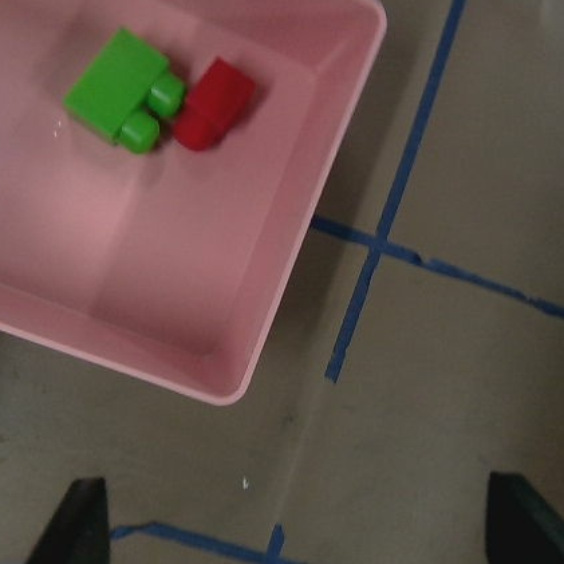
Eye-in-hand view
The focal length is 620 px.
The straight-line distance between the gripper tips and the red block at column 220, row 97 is 12 inches.
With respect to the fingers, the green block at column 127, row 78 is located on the left.
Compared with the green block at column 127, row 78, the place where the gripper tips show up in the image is lower.
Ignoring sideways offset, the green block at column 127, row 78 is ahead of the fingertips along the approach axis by 10 inches.
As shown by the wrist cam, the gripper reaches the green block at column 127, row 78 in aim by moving up.
